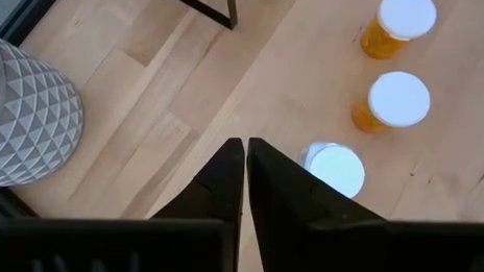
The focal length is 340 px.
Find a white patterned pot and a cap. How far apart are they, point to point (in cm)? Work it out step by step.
White patterned pot: pixel (24, 147), depth ~ 27.1 cm
Cap: pixel (400, 96), depth ~ 26.7 cm
Difference in the image plane ~ 30.4 cm
Depth difference = 27.1 - 26.7 = 0.4 cm
Straight-line distance = sqrt(difference in the image plane**2 + depth difference**2) = sqrt(30.4**2 + 0.4**2) = 30.4 cm
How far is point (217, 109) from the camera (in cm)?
34.4
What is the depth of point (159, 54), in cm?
36.7
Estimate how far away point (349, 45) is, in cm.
35.0
